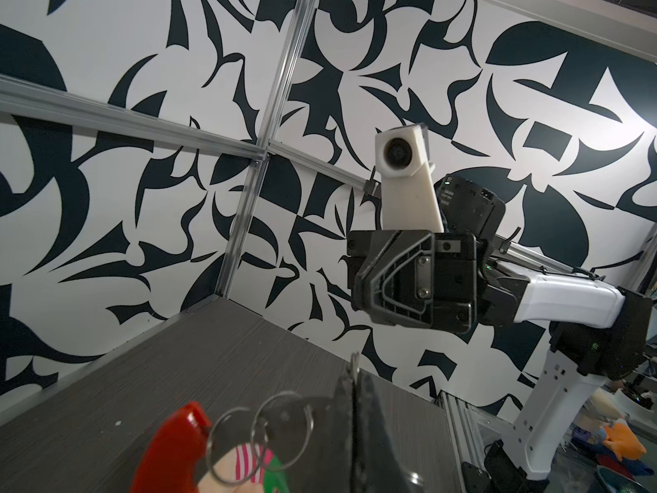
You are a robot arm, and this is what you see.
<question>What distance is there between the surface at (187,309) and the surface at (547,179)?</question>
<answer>The distance is about 990 mm.</answer>
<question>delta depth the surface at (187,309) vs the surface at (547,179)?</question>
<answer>The surface at (187,309) is farther by 152 mm.</answer>
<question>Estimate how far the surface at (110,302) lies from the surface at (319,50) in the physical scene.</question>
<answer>Close to 722 mm.</answer>
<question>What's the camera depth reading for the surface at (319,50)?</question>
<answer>727 mm or so.</answer>
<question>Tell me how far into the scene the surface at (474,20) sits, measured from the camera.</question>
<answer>It's roughly 619 mm from the lens.</answer>
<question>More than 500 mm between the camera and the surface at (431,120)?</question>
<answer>Yes</answer>
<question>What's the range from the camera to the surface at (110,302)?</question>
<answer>The surface at (110,302) sits about 561 mm away.</answer>
